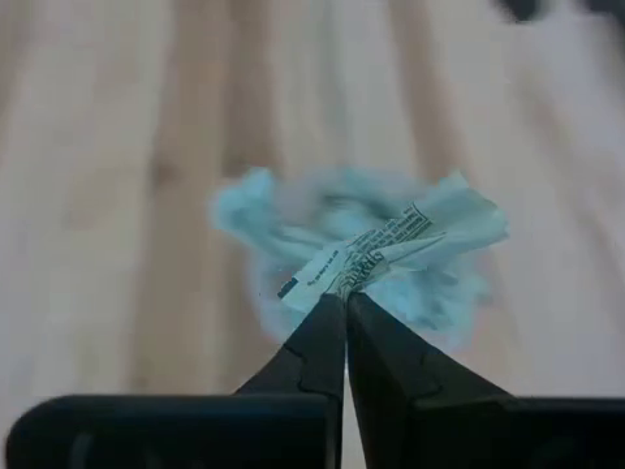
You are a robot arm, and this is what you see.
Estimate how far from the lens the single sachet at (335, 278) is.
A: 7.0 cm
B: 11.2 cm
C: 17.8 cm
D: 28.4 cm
C
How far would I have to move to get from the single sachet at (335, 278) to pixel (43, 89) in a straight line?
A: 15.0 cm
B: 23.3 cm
B
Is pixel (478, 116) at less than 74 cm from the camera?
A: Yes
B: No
A
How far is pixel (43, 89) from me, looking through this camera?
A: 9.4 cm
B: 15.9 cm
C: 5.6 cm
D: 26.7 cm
D
